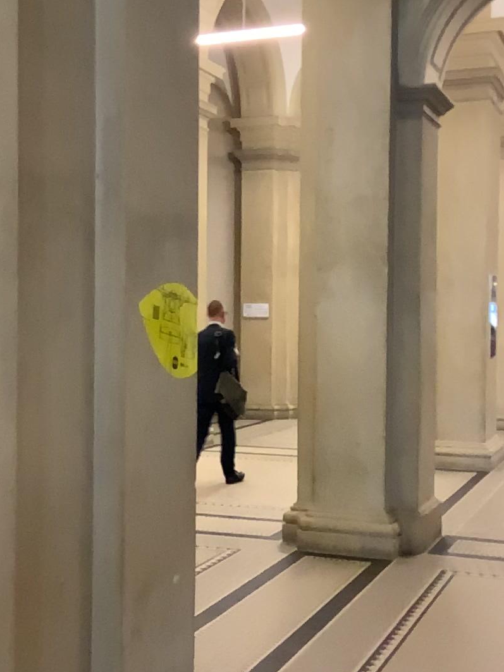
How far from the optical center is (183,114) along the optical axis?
3.43 m

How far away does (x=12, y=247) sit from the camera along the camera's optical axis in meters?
2.64

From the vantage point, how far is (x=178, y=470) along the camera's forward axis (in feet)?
11.4

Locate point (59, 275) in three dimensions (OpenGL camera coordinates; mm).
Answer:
(-560, 175, -2949)

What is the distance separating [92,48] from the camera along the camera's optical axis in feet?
10.1

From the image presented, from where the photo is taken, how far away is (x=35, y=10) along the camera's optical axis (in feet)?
9.07

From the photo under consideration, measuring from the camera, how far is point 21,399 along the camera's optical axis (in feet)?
8.97

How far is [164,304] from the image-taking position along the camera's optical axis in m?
3.36

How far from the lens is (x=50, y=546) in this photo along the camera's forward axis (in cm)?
295

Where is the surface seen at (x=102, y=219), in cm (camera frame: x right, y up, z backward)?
(-46, 36, -313)

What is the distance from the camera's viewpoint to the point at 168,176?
11.1 ft
